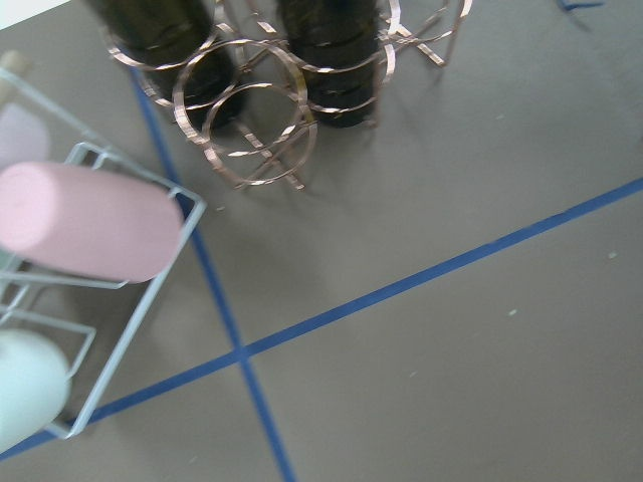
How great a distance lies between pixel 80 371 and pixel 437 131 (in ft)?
1.23

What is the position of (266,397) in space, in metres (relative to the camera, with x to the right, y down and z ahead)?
(-0.045, 0.126, 0.383)

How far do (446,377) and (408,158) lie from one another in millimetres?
190

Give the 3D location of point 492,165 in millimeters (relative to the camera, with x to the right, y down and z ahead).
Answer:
(150, -69, 410)

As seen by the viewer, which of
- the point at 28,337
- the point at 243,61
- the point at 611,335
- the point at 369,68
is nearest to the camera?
the point at 28,337

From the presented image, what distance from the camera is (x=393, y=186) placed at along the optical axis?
1.352 feet

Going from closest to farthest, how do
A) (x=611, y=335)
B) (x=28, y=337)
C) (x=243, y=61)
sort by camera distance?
(x=28, y=337) → (x=611, y=335) → (x=243, y=61)

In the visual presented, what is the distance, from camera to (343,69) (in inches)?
13.18

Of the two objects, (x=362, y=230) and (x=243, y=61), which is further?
(x=243, y=61)

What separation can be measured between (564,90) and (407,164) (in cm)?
15.7

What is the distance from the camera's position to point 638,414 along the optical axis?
0.36 metres

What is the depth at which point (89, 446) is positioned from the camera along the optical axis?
384mm

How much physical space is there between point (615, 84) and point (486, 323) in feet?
0.81

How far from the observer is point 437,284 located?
392 mm

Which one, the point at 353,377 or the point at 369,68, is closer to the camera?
the point at 369,68

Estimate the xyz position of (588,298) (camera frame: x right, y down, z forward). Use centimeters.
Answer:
(21.8, 4.5, 38.2)

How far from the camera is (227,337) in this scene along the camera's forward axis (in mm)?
395

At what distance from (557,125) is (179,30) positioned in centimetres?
32.2

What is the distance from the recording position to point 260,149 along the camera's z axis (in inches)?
16.72

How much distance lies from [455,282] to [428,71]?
0.645 feet

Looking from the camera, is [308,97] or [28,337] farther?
[308,97]

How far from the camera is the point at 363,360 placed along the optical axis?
384 millimetres

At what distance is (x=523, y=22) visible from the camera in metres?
0.44
